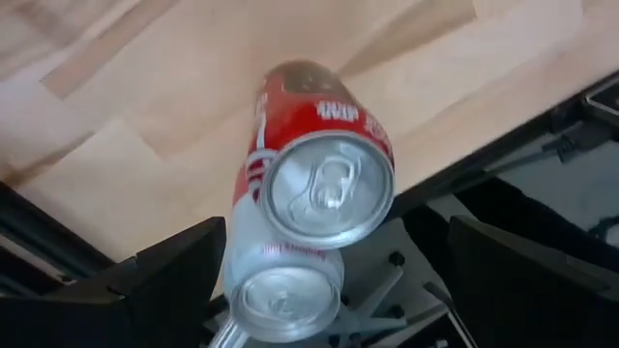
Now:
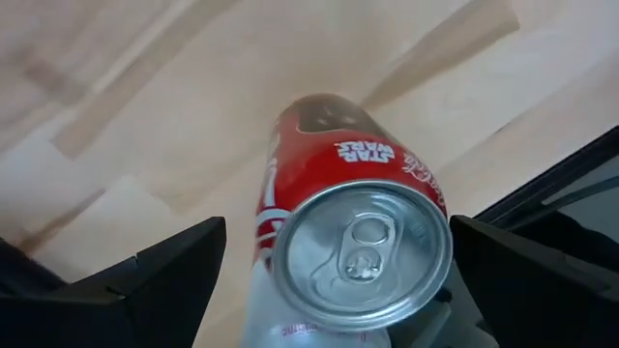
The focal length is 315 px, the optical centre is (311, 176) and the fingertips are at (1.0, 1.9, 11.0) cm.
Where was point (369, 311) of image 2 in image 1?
[331, 234]
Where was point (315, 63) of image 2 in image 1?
[297, 31]
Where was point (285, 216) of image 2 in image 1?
[272, 156]
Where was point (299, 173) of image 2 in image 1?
[285, 123]
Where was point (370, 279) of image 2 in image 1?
[333, 209]
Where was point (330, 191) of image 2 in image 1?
[308, 139]
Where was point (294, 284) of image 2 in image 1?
[276, 210]
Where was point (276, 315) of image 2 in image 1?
[259, 236]
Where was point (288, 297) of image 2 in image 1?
[271, 220]
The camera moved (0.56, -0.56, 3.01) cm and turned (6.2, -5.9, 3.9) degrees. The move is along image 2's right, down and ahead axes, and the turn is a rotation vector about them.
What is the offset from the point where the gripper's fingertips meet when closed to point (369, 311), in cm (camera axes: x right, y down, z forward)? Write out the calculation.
In image 1: (331, 234)
Lens distortion: small
With the camera's turn undone = (331, 234) rotated by (-6.2, 5.9, -3.9) degrees = (370, 268)
Parallax in y = 268 - 311 = -43 px
Pixels from centre = 268 - 176 = 92 px
Depth = (focal length * move down - pixels from centre * move ahead) / parallax = (315 * (-0.56) - 92 * 3.01) / (-43) = (-176.4 - 276.92) / (-43) = -453.32 / (-43) = 10.5 cm
Right of the camera = (x - centre x) * depth / focal length = (369 - 311) * 10.5 / 315 = 1.9 cm
Down from the camera = (y - centre y) * depth / focal length = (311 - 176) * 10.5 / 315 = 4.5 cm
Offset = (right, down, depth) - fingertips = (1.9, 4.5, 10.5) - (1.0, 1.9, 11.0) = (0.9, 2.6, -0.5) cm
Between the fingers? no
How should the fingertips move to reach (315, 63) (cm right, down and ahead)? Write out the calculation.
In image 1: (297, 31)
Lens distortion: small
With the camera's turn undone = (297, 31) rotated by (-6.2, 5.9, -3.9) degrees = (321, 71)
Parallax in y = 71 - 63 = 8 px, too small to triangulate
Depth ≈ 18.6 cm
Right of the camera = (x - centre x) * depth / focal length = (315 - 311) * 18.6 / 315 = 0.2 cm
Down from the camera = (y - centre y) * depth / focal length = (63 - 176) * 18.6 / 315 = -6.7 cm
Offset = (right, down, depth) - fingertips = (0.2, -6.7, 18.6) - (1.0, 1.9, 11.0) = (-0.8, -8.6, 7.6) cm
Between the fingers? no
